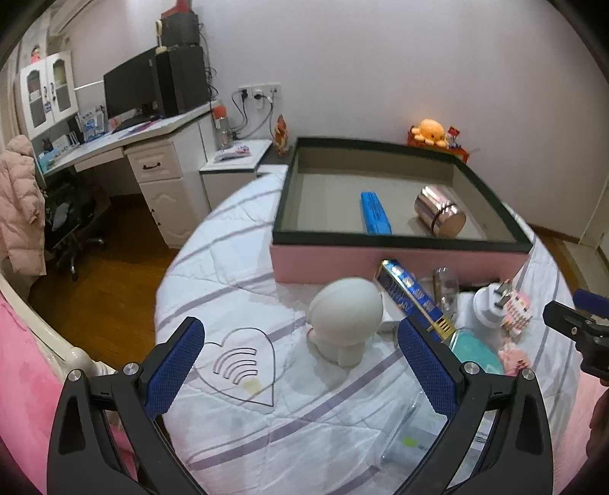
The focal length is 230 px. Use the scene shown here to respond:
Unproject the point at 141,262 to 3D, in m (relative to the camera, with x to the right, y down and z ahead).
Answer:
(-0.978, 0.071, 1.225)

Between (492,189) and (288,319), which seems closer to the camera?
(288,319)

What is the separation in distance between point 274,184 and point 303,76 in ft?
3.516

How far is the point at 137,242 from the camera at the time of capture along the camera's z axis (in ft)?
4.441

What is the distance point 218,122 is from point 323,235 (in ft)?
4.102

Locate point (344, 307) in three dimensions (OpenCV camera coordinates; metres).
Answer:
(0.026, 0.032, 0.130)

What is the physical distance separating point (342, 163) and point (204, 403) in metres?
0.369

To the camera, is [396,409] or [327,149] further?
[327,149]

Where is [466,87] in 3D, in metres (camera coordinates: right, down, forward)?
(0.970, -0.950, 0.841)

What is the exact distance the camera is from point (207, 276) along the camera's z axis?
0.217 m

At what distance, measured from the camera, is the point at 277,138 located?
1.122 meters

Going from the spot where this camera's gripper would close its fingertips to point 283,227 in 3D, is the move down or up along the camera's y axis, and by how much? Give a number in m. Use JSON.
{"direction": "up", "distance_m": 0.056}

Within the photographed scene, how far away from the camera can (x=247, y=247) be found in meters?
0.244

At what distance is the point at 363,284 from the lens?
13.9 centimetres

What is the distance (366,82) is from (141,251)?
5.566ft

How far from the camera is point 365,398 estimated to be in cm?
13.6

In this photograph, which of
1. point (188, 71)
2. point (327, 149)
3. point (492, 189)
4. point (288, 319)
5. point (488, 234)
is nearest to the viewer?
point (288, 319)

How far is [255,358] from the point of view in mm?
161

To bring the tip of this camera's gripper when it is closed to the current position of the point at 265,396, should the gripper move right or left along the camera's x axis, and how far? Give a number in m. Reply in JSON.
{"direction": "left", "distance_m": 0.023}

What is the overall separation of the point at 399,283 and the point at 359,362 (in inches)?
2.63

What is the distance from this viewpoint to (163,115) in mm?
888

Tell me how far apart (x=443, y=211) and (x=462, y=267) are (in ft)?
0.232

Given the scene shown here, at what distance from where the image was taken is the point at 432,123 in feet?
3.040

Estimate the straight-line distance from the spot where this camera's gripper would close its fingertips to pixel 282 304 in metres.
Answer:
0.067

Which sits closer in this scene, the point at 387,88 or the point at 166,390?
the point at 166,390

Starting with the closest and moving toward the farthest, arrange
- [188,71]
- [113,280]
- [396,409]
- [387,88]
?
[396,409], [188,71], [387,88], [113,280]

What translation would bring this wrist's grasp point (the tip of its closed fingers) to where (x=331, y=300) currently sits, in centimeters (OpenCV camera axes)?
(1.9, -0.6, 0.2)
